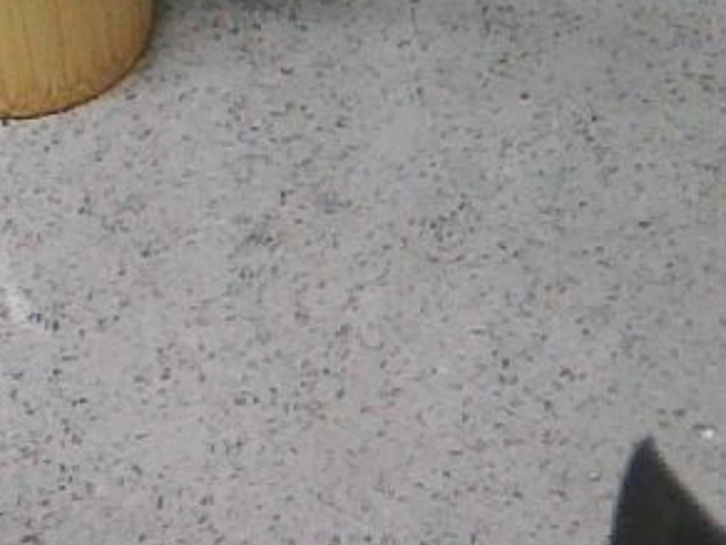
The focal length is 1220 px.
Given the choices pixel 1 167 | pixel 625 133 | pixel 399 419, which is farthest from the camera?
pixel 625 133

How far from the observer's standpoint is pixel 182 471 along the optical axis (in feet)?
0.953

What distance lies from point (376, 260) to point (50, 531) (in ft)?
0.362

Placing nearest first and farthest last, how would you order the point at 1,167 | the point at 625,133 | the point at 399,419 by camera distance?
the point at 399,419 → the point at 1,167 → the point at 625,133

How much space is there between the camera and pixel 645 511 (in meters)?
0.111

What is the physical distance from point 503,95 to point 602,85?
0.030m

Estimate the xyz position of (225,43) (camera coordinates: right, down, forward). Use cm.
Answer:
(-4.1, -6.9, 36.6)

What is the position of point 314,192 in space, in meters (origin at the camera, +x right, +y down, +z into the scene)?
(-0.013, -0.022, 0.338)

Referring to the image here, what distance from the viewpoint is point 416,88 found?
0.363 metres

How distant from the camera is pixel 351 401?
305mm

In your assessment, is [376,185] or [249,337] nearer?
[249,337]

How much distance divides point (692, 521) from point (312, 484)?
0.191 metres

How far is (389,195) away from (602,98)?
7.4 cm

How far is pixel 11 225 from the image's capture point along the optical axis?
32.3cm

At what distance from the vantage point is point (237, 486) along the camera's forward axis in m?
0.290

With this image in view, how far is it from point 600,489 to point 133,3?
0.179m

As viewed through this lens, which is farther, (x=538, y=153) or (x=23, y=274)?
(x=538, y=153)

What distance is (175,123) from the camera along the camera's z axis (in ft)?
1.140

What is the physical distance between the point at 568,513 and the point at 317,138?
0.410ft

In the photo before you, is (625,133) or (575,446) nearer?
(575,446)

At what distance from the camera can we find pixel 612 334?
1.058 ft

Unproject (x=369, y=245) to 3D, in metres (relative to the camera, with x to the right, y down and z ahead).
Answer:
(0.002, -0.007, 0.331)

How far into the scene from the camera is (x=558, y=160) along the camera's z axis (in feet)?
1.157
